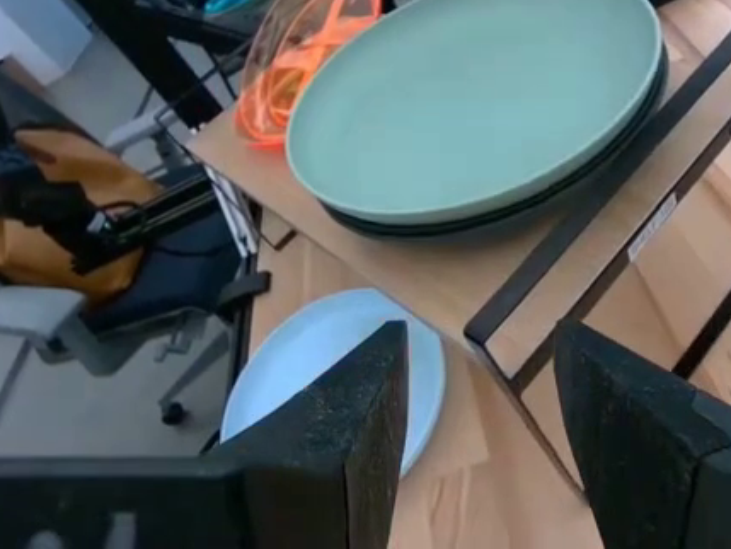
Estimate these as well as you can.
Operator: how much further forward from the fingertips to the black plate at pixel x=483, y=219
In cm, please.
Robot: 11.9
